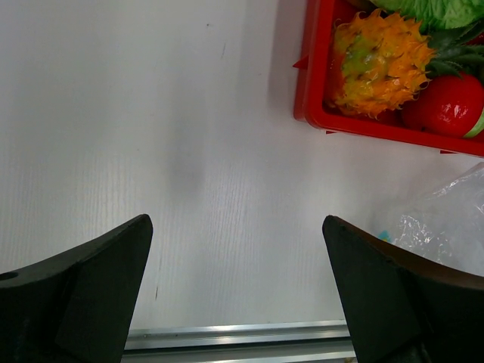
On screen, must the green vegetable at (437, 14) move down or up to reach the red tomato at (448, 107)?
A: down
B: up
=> A
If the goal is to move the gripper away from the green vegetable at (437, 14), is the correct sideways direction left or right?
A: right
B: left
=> B
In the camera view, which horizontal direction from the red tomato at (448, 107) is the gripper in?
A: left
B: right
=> A
